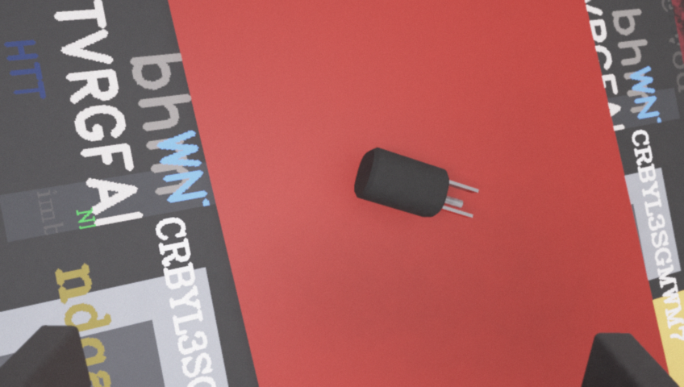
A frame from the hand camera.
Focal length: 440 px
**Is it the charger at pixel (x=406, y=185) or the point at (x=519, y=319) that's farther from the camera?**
The point at (x=519, y=319)

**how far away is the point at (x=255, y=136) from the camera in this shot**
21.3cm

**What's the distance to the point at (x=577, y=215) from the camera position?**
25.7cm

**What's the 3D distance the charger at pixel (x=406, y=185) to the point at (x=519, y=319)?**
10.8cm

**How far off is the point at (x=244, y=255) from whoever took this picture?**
20.9cm

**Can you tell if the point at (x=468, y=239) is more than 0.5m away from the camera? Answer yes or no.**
No

